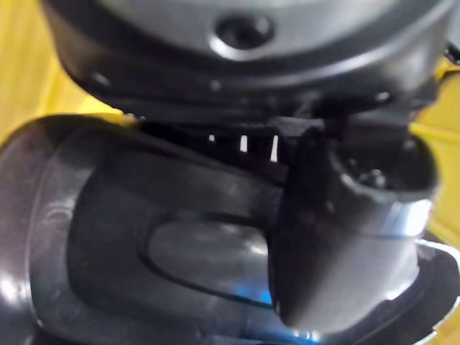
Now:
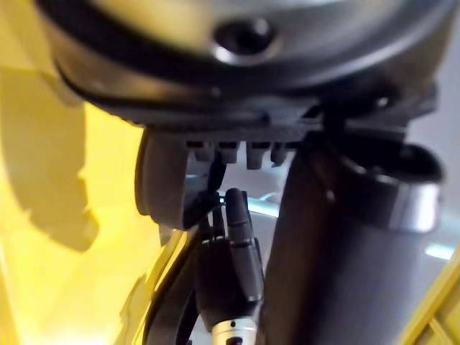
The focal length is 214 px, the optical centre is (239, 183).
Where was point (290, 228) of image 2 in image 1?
on the gripper
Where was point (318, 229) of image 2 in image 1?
on the gripper
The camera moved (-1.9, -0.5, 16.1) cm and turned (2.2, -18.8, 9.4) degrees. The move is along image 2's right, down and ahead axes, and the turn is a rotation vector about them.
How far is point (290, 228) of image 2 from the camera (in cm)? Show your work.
In image 1: it moves with the camera, so can't triangulate
Estimated depth ≈ 5.9 cm
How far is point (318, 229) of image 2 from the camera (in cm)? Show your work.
In image 1: it moves with the camera, so can't triangulate
Estimated depth ≈ 5.1 cm
